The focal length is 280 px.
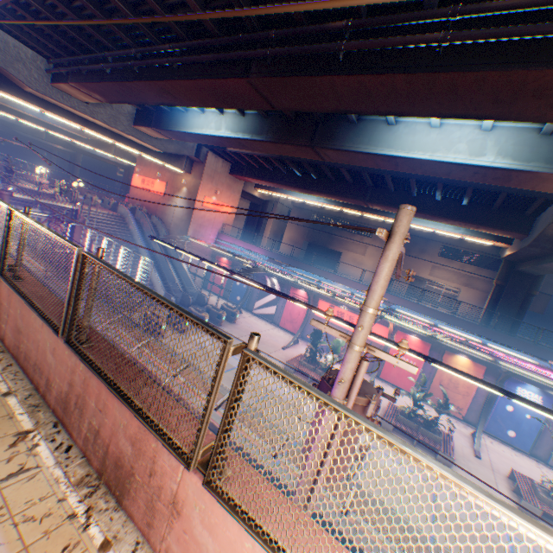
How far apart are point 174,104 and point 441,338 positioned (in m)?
17.2

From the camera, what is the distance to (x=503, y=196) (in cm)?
1683

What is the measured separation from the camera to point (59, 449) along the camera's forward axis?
3213 mm

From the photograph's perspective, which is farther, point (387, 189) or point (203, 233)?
point (203, 233)

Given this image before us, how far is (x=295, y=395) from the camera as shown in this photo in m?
17.2

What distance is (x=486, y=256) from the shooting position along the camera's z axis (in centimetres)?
3656

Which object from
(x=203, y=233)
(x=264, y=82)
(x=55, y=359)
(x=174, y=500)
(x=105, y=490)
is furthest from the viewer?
(x=203, y=233)

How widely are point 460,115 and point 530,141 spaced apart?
422 cm

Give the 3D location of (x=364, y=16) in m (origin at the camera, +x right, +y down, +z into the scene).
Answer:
(2.34, -6.93, 7.38)

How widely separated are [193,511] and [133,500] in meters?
0.88

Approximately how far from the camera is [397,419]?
1680 centimetres

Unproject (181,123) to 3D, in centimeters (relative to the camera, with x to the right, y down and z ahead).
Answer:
(-658, -1067, 1923)

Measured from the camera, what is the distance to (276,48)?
8.48 meters

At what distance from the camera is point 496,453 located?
17.7 meters

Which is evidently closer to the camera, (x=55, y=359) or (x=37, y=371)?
(x=55, y=359)

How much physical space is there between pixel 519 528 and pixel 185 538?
2.43 meters

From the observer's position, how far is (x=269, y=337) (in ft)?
82.5

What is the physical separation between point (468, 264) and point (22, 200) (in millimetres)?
48872

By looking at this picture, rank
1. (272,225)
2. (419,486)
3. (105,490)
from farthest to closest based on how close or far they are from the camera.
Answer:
(272,225) > (419,486) > (105,490)

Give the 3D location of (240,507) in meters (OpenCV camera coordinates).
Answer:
(-0.26, 1.69, 2.02)

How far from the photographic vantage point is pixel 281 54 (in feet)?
27.6

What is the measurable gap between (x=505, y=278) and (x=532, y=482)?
1834cm

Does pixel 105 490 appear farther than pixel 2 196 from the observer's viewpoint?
No
